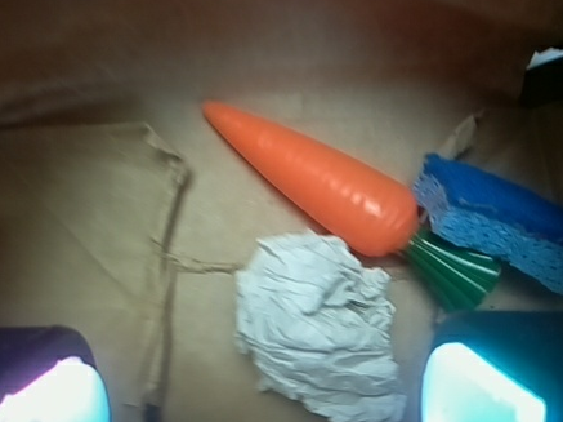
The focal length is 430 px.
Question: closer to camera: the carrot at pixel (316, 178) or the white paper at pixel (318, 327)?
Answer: the white paper

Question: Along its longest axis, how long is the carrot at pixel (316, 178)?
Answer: 8.3 centimetres

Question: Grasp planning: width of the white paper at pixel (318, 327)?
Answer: 4.9 centimetres

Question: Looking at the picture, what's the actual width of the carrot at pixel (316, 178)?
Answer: 2.4 centimetres

